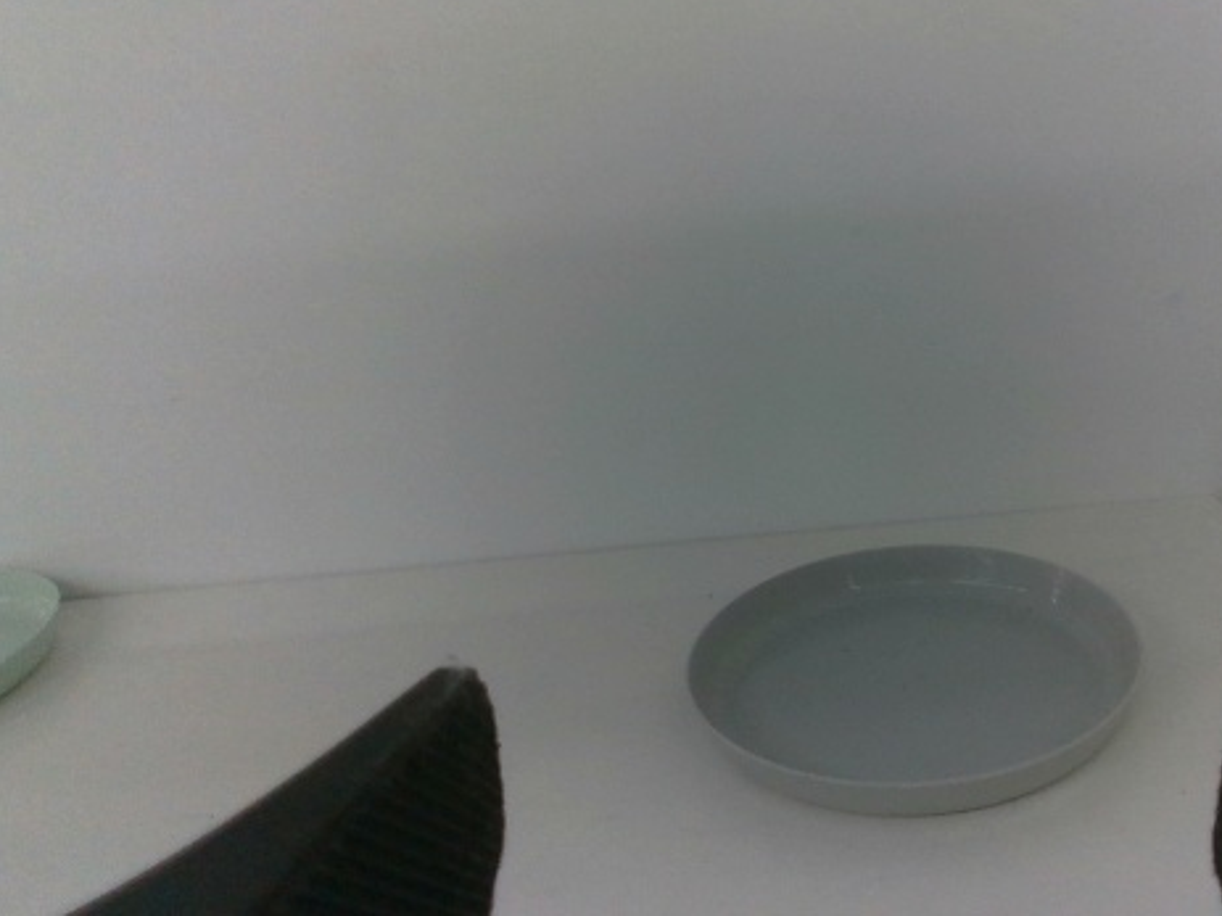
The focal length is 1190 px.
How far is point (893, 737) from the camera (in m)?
0.468
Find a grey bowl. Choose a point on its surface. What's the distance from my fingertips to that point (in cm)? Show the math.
Where the fingertips would meet: at (853, 768), depth ~ 11.9 cm
Grey bowl: at (914, 671), depth ~ 51.0 cm
Ahead = object depth - fingertip depth = 51.0 - 11.9 = 39.1 cm
Right of the fingertips ~ 5.0 cm
Down from the fingertips ~ 6.4 cm
Straight-line distance = sqrt(ahead**2 + right**2 + down**2) = sqrt(39.1**2 + 5.0**2 + 6.4**2) = 39.9 cm
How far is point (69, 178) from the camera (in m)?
0.592
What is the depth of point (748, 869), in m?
0.408
